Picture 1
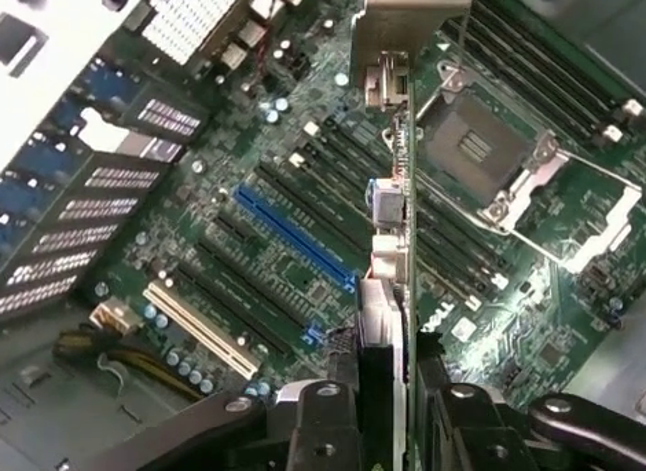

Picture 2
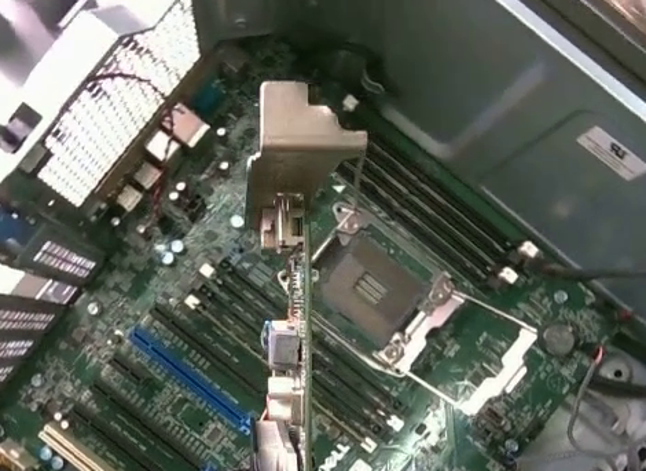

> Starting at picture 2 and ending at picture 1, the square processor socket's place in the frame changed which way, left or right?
right
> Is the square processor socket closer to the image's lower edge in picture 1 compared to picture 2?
no
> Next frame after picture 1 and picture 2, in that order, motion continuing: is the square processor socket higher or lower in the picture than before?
lower
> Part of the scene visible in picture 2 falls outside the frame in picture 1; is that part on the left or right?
right
